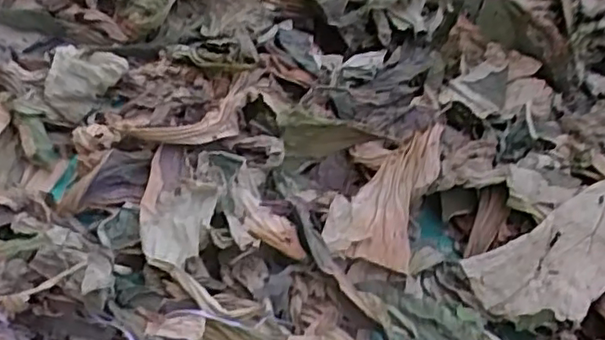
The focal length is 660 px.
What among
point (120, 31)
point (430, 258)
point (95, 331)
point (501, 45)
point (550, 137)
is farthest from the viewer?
point (120, 31)

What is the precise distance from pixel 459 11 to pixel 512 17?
87 millimetres

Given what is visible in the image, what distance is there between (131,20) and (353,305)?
2.379ft

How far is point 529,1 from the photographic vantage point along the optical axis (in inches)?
43.45

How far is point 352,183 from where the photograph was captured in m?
0.95

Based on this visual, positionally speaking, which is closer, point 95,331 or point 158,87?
point 95,331

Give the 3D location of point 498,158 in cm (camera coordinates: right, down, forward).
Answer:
(28.4, -1.7, 95.1)

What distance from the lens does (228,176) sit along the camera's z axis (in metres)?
0.86

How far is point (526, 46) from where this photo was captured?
105.7 cm

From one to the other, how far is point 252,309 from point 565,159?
0.48 metres

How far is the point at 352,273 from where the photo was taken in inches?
31.90

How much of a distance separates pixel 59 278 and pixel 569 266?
23.41 inches

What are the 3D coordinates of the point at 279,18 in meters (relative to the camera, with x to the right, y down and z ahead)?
(-0.040, -0.264, 1.150)

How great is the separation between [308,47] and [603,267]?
1.876 ft

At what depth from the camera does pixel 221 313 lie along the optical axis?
0.71 meters

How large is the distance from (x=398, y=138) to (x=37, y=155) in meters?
0.51

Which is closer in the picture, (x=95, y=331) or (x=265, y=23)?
(x=95, y=331)

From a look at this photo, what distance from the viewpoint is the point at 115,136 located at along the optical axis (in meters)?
0.92

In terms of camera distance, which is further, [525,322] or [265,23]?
[265,23]

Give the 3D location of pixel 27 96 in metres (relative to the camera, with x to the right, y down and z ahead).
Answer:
(-0.425, -0.114, 1.026)

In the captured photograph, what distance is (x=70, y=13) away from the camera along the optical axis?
125.7cm

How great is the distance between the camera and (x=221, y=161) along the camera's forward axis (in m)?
0.87

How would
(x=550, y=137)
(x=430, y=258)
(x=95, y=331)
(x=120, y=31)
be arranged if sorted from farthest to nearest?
(x=120, y=31), (x=550, y=137), (x=430, y=258), (x=95, y=331)
